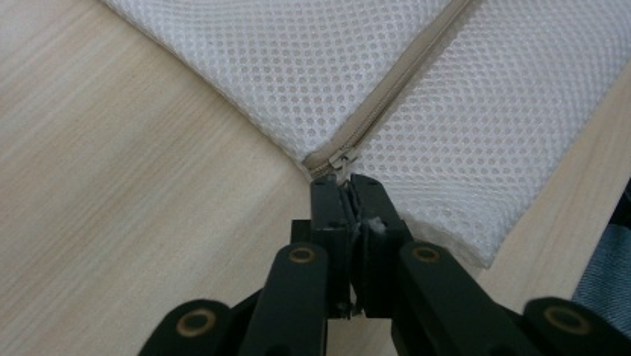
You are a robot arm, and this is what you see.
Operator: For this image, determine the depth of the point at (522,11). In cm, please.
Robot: It's roughly 15.7 cm from the lens.
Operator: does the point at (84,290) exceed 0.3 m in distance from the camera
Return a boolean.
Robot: false
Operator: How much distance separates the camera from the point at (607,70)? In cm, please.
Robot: About 14.5 cm.
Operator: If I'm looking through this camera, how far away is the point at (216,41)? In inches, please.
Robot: It's about 5.6 in away.
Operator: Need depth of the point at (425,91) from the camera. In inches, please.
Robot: 5.6 in from the camera.
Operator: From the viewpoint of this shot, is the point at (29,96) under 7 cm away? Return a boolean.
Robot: false
